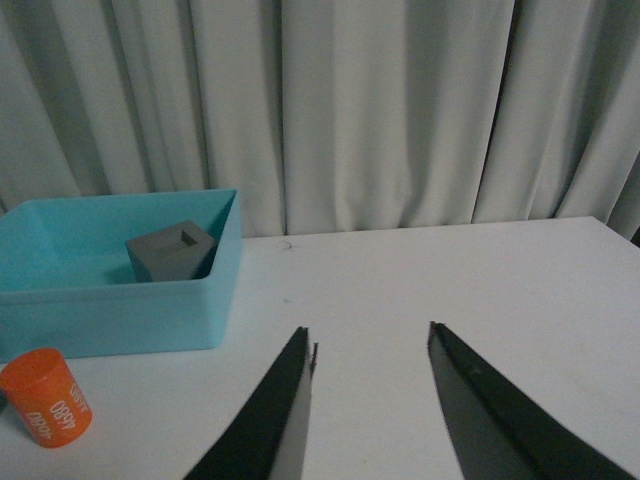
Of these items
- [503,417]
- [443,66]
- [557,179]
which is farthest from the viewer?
[557,179]

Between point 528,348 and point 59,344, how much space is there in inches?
20.38

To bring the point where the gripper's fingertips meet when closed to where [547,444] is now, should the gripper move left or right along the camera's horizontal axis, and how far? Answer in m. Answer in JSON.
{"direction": "right", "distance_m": 0.027}

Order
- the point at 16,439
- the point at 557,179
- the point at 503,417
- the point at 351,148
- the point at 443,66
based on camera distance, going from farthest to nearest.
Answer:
the point at 557,179
the point at 351,148
the point at 443,66
the point at 16,439
the point at 503,417

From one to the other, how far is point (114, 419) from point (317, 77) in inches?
17.99

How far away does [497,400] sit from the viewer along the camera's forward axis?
71mm

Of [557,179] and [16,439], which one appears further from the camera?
[557,179]

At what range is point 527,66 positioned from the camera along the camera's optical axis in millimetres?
550

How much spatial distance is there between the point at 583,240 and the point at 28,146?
2.775 ft

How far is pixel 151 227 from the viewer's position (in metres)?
0.609

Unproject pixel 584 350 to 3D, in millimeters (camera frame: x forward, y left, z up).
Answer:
(438, -293, -117)

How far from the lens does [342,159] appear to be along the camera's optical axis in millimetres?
600

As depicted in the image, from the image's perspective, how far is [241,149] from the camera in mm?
583

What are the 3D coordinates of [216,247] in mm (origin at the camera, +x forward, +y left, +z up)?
(493, 129, -3)

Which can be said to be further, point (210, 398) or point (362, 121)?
point (362, 121)

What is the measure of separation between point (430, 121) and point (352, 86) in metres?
0.130

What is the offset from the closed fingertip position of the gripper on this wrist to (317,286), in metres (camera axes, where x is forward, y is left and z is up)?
(0.447, 0.012, -0.035)

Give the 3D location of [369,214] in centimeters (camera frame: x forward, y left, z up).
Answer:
(67.4, -8.2, 5.1)

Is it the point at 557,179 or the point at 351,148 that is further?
the point at 557,179

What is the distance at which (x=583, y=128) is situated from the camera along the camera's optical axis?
62.6 centimetres

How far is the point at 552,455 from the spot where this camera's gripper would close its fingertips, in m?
0.050

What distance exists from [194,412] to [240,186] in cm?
34.3

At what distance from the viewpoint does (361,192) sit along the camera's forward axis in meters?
0.652

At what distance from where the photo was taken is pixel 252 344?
18.02 inches

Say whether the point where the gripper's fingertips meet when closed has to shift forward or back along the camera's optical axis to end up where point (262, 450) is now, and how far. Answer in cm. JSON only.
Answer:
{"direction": "back", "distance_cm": 3.8}

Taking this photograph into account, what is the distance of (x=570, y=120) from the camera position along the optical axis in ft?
2.025

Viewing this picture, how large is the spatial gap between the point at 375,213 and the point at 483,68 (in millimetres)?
264
